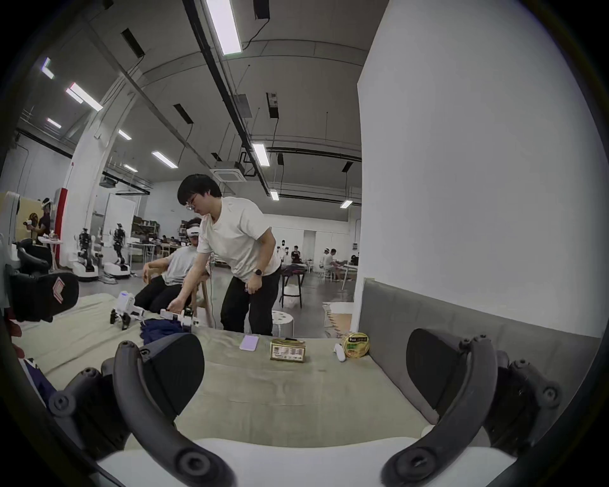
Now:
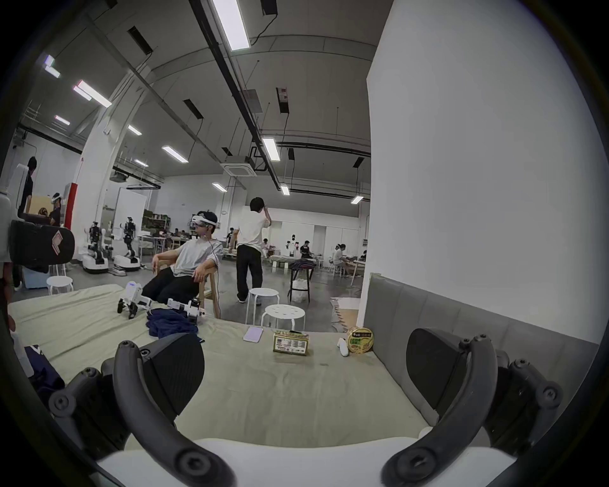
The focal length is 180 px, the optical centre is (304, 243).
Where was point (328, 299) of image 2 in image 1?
[319, 304]
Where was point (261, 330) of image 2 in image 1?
[257, 338]
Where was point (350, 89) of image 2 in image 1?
[340, 94]
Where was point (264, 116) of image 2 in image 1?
[253, 121]
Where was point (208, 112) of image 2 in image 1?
[198, 116]
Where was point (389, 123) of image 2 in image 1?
[380, 129]
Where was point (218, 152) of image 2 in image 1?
[208, 158]
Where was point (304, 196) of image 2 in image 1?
[294, 201]
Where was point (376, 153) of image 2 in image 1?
[366, 159]
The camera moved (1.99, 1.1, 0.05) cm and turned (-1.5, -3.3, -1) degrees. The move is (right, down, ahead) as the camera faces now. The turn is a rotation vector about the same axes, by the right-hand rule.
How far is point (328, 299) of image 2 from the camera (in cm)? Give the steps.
Match in image 1: (319, 304)
Lens distortion: small
Corrected for the turn = (319, 304) rotated by (1.5, 3.3, 1) degrees = (328, 299)
Disparity in x = 328 − 328 = 0 px, too small to triangulate
Depth ≈ 352.4 cm
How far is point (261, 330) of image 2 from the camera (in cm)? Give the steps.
Match in image 1: (257, 338)
Lens distortion: too large to triangulate
Depth ≈ 90.6 cm
